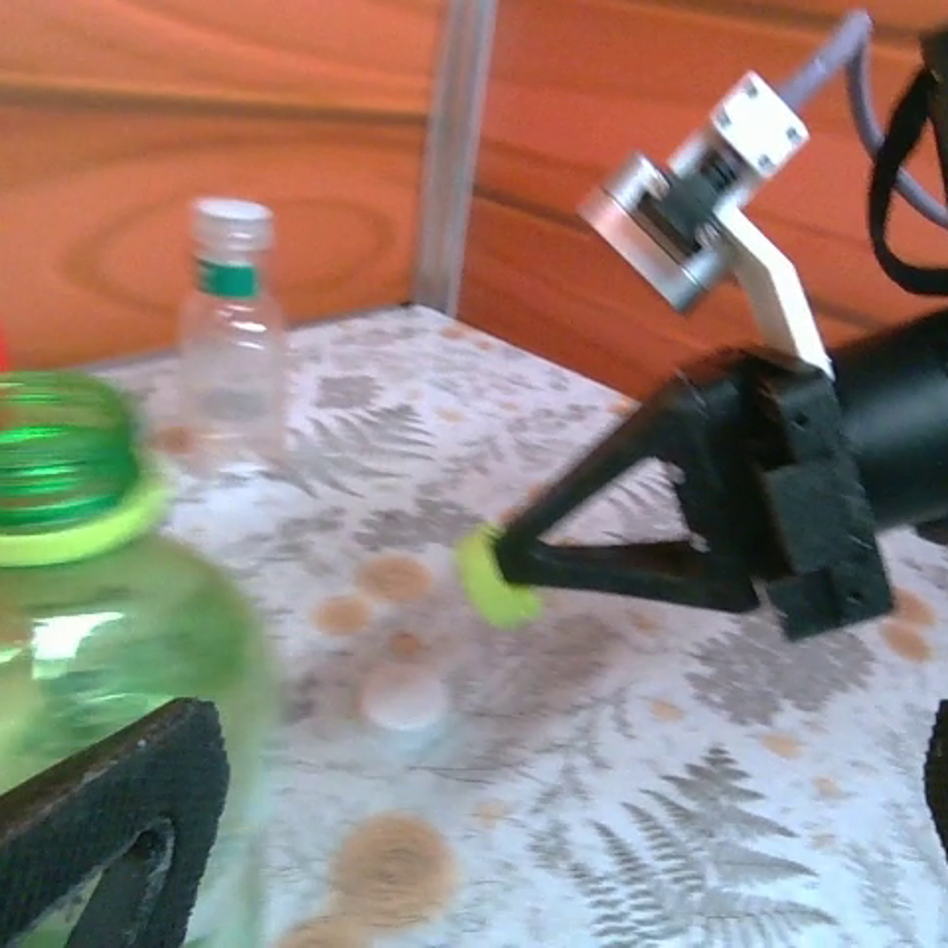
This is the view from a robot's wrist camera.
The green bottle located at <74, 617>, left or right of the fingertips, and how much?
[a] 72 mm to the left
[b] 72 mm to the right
a
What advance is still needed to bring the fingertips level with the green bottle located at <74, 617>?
17 mm
